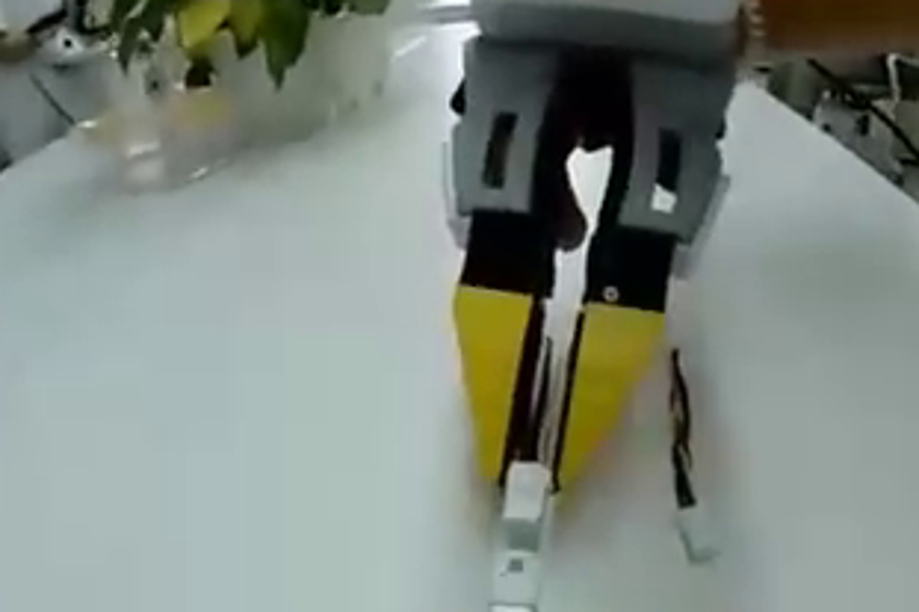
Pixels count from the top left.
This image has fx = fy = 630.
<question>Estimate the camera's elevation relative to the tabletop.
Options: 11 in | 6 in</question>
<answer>6 in</answer>
